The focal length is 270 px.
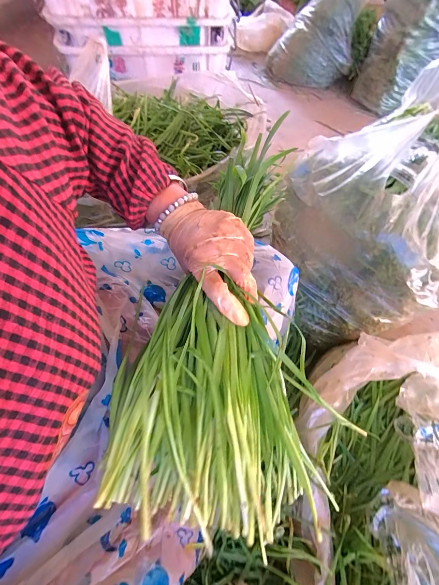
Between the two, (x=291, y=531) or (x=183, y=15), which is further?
(x=183, y=15)

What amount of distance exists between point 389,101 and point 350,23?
17.95 inches

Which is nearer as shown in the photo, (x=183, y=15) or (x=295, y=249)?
(x=295, y=249)

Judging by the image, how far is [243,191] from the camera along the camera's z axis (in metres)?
0.36

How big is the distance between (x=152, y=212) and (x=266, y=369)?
23.3 centimetres

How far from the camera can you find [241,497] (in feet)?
0.72

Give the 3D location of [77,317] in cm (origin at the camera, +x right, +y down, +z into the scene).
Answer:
(-11.2, 2.0, 21.4)

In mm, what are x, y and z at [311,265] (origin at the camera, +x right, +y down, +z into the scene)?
(196, -58, 582)

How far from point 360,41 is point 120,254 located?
6.421 feet

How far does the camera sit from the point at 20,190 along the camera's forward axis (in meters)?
0.18

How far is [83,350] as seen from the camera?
0.22m

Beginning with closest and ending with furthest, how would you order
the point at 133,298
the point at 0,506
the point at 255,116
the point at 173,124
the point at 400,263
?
the point at 0,506, the point at 133,298, the point at 400,263, the point at 173,124, the point at 255,116

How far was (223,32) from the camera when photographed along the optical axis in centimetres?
107.8

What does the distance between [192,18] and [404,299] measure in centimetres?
123.7

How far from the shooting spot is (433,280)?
18.96 inches

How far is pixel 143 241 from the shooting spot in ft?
1.46

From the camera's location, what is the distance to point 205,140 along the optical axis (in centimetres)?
75.3

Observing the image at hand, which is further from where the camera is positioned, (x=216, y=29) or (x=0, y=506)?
(x=216, y=29)

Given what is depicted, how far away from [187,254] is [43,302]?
5.97 inches

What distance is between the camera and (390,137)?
1.657ft

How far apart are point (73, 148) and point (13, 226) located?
16.3 cm

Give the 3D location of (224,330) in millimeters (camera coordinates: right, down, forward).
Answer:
(5, 39, 282)

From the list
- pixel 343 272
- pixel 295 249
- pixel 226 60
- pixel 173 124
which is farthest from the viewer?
pixel 226 60
